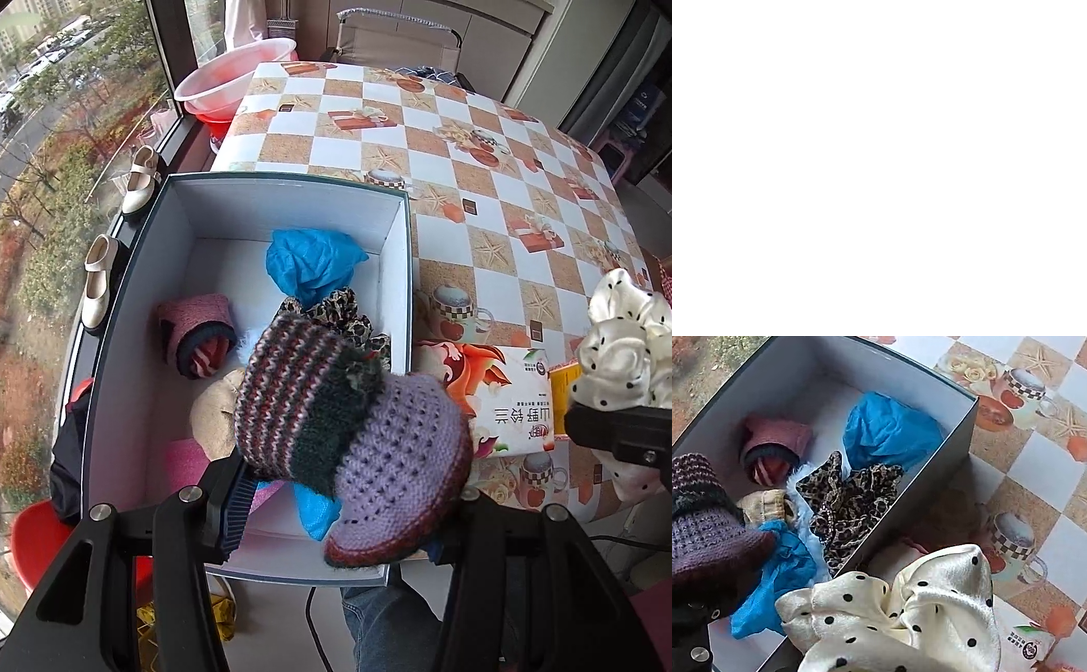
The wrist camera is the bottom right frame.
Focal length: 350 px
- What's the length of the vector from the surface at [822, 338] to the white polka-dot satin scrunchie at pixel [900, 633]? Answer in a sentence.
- It comes to 310mm.
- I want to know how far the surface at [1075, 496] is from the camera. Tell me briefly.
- 303mm from the camera.
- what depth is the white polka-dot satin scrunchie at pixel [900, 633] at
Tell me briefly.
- Somewhere near 84mm.
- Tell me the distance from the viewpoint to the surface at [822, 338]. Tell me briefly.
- 314mm, roughly.
